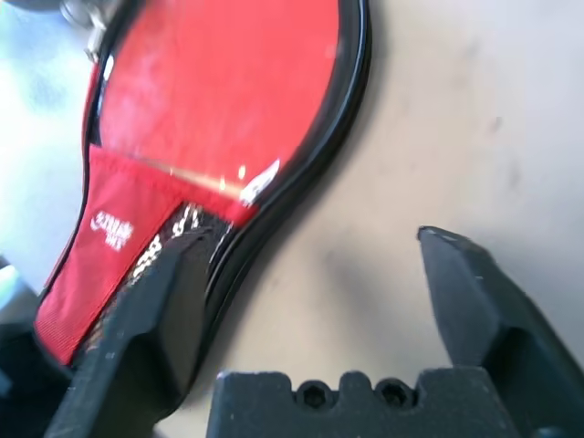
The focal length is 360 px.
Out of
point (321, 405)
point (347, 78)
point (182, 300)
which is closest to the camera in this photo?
point (321, 405)

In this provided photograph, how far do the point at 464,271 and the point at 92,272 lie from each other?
181mm

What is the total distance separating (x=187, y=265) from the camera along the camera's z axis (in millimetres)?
97

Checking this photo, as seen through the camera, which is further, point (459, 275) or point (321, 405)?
point (459, 275)

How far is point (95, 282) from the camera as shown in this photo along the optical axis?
190mm

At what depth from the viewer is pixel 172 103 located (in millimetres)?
202

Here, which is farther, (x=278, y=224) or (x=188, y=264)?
(x=278, y=224)

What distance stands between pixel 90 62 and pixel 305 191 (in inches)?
7.59

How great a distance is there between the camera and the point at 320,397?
2.53 inches

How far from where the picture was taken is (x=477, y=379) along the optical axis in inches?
2.44

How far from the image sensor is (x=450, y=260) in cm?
10.0

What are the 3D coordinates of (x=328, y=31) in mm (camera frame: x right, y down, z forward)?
(20, -89, 170)

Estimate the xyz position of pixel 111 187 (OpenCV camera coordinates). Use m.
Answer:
(-0.099, -0.018, 0.202)

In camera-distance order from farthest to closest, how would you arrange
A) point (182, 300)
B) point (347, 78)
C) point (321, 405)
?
point (347, 78) → point (182, 300) → point (321, 405)

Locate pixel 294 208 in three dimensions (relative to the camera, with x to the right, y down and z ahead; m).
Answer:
(0.003, -0.005, 0.168)

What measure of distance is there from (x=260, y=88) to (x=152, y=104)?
7.1cm

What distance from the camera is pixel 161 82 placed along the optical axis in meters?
0.208

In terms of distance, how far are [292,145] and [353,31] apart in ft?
0.194

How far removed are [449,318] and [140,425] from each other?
8.2cm

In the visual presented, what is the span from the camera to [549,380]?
0.224 ft

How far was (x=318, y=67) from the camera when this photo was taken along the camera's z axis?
0.169m

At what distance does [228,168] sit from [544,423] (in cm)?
14.9

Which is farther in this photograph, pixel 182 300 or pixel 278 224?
pixel 278 224
